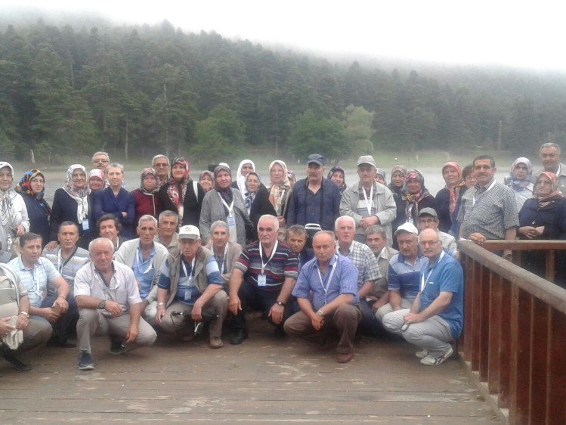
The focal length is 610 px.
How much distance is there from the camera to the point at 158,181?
6892mm

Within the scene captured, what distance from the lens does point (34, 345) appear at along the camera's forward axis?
4.78 meters

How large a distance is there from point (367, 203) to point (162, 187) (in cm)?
228

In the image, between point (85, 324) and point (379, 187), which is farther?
point (379, 187)

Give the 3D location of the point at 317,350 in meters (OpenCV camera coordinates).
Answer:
(0.29, 1.17, 5.17)

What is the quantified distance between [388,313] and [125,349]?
2230mm

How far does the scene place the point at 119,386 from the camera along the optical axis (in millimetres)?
4259

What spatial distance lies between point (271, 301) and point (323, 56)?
67452 mm

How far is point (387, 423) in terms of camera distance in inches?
141

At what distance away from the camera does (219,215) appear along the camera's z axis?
251 inches

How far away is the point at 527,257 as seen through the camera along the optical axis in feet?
16.4

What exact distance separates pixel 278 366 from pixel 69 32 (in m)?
61.9

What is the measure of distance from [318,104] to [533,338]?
64.5 feet

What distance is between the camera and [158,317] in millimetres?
5174

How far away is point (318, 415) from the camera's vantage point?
145 inches

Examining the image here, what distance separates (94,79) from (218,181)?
35.8m

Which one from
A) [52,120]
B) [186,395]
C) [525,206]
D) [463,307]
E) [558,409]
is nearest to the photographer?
[558,409]

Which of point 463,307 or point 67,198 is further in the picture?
point 67,198

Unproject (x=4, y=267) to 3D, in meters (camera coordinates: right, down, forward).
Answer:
(-2.08, 0.41, 4.51)

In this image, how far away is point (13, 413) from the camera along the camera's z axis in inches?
147

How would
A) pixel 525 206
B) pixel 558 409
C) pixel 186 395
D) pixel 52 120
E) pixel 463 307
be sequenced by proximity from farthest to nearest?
pixel 52 120, pixel 525 206, pixel 463 307, pixel 186 395, pixel 558 409

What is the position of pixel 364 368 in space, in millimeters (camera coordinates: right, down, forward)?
(623, 1192, 4649)
